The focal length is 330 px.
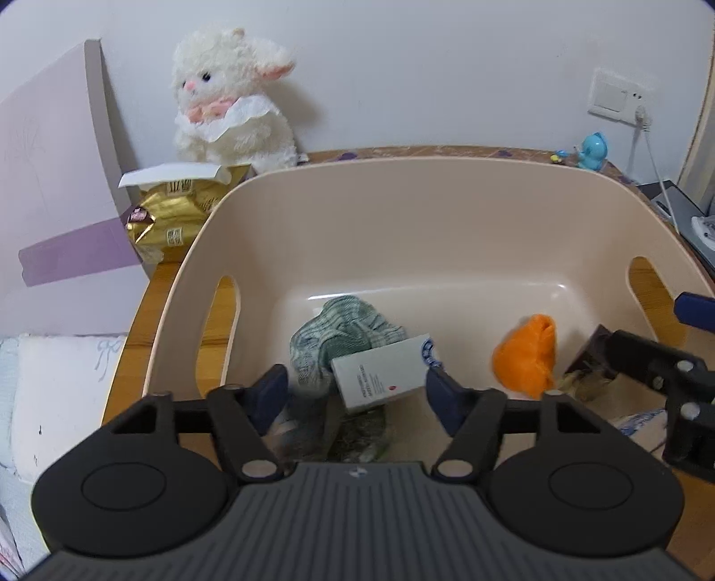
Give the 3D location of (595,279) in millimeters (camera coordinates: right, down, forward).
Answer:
(198, -8, 227)

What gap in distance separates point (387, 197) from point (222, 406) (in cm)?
17.1

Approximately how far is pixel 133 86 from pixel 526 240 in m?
0.54

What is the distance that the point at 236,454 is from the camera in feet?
0.21

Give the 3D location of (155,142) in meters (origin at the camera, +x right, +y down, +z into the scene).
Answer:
(-0.320, -0.231, 0.417)

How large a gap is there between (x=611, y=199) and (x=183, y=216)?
37.8cm

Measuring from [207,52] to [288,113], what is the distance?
16.9 centimetres

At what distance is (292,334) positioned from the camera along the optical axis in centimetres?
25.0

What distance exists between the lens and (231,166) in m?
0.32

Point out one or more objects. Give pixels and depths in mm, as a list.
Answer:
- white box [384,373]: 172 mm
- beige bin [402,179]: 206 mm
- orange cloth [527,355]: 199 mm
- green checked cloth [343,333]: 203 mm

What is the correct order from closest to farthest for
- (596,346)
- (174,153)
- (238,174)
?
(596,346), (238,174), (174,153)

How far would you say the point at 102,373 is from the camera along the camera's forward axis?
494mm

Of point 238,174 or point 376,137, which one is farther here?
point 376,137

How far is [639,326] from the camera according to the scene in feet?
0.58

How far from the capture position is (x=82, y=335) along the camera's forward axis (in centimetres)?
54.9

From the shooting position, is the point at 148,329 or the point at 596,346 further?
the point at 148,329

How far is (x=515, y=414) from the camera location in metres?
0.09

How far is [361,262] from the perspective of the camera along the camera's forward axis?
0.824 feet
